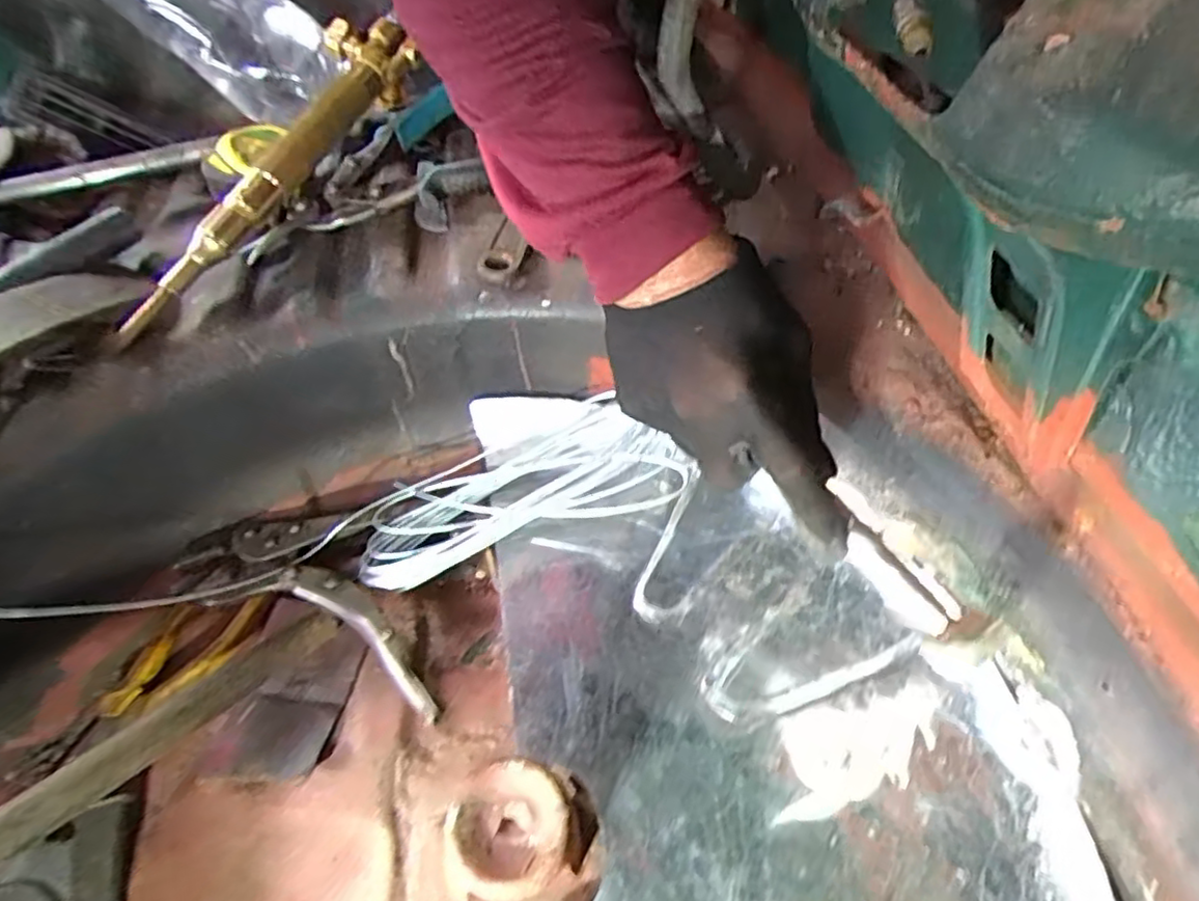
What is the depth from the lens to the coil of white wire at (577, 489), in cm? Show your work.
Opposite edges: (359, 570), (691, 460)
Real span parallel to the image plane ≈ 23.7 cm
Span in the image = √((691 − 359)² + (570 − 460)²) = 350 px
Focal length ≈ 700 px
Distance = focal length × real span / span in the image = 700 × 23.7 / 350 = 47.4 cm
